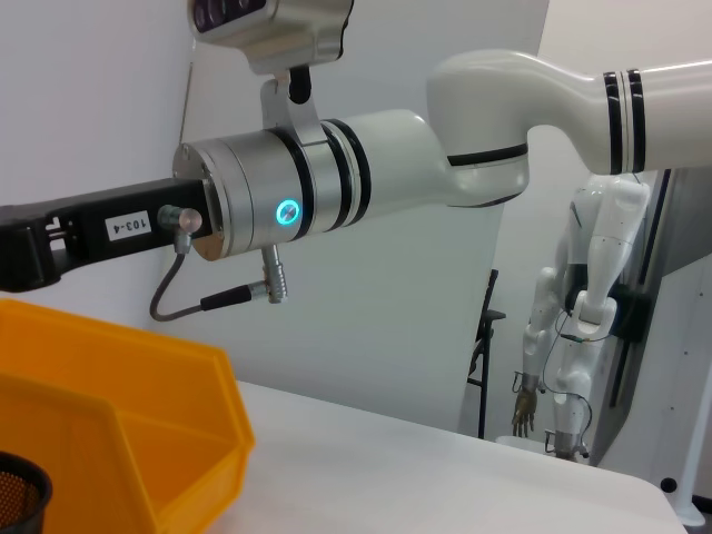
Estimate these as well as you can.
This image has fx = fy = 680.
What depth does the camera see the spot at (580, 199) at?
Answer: Its depth is about 199.3 cm.
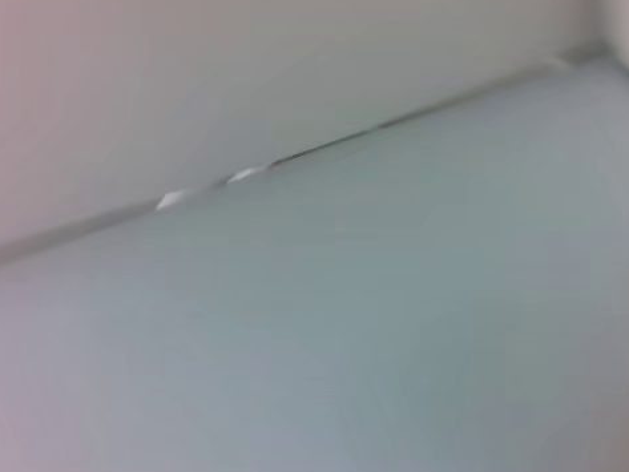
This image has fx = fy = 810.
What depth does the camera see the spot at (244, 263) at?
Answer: Its depth is about 63.6 cm.
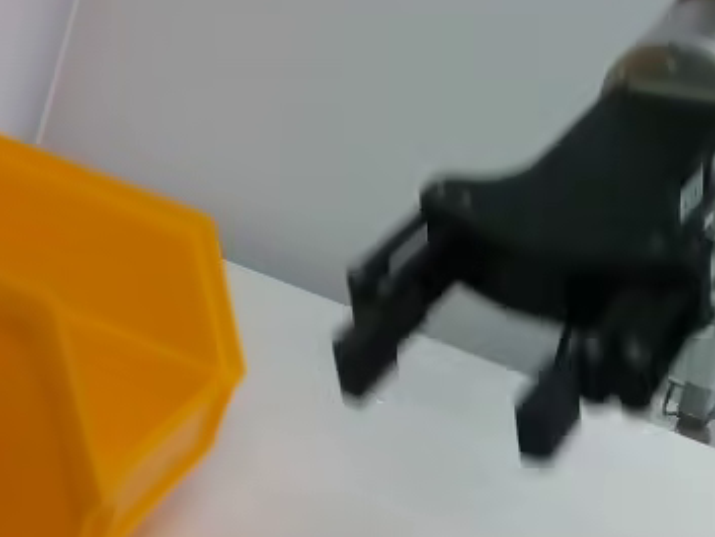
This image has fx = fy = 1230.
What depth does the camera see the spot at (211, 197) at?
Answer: Its depth is about 90.0 cm.
